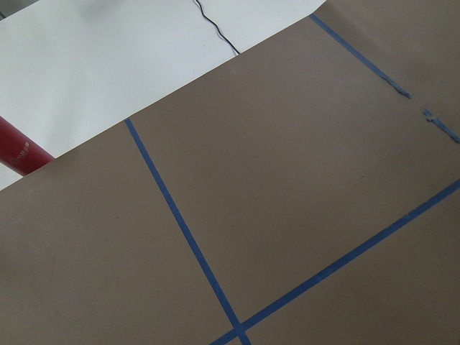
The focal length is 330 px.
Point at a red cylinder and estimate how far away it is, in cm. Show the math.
Location: (21, 154)
Edge pixels: (6, 165), (27, 137)
Size in pixels = sqrt((27 - 6)^2 + (165 - 137)^2) = 35 px
True size ≈ 5.9 cm
Distance from the camera = focal length * true size / size in pixels = 330 * 5.9 / 35 = 55.6 cm
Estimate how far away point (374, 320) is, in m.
0.398
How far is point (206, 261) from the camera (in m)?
0.463
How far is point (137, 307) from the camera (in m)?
0.450
